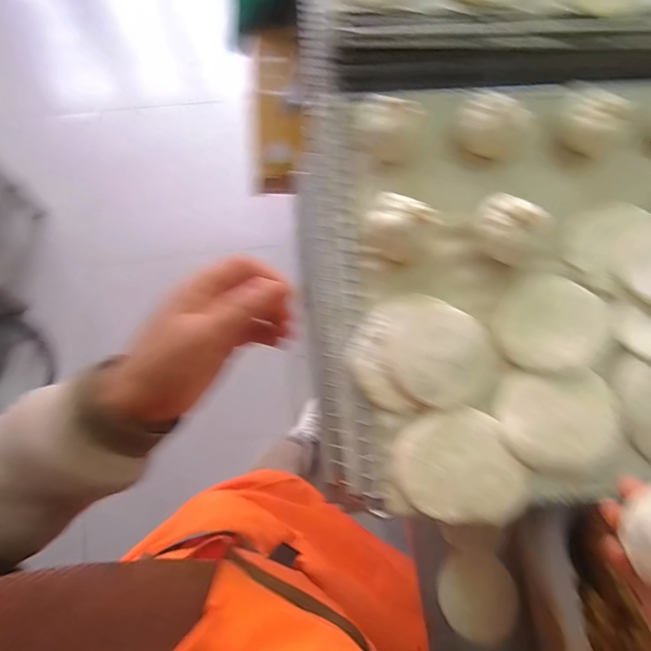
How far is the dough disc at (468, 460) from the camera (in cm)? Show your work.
Opposite edges: (389, 470), (527, 471)
Real span ≈ 11.0 cm
Apparent span = √((527 − 389)² + (471 − 470)²) = 138 px
Focal length ≈ 420 px
Distance = focal length × real span / apparent span = 420 × 11.0 / 138 = 33.5 cm
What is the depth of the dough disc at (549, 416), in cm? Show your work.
Opposite edges: (493, 416), (619, 416)
Real span ≈ 10.3 cm
Apparent span = 619 − 493 = 126 px
Distance = focal length × real span / apparent span = 420 × 10.3 / 126 = 34.3 cm
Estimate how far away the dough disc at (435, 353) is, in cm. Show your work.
Opposite edges: (383, 355), (499, 356)
Real span ≈ 9.6 cm
Apparent span = √((499 − 383)² + (356 − 355)²) = 116 px
Distance = focal length × real span / apparent span = 420 × 9.6 / 116 = 34.8 cm
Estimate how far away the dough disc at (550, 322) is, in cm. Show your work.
Opposite edges: (488, 324), (610, 325)
Real span ≈ 10.7 cm
Apparent span = √((610 − 488)² + (325 − 324)²) = 122 px
Distance = focal length × real span / apparent span = 420 × 10.7 / 122 = 36.8 cm
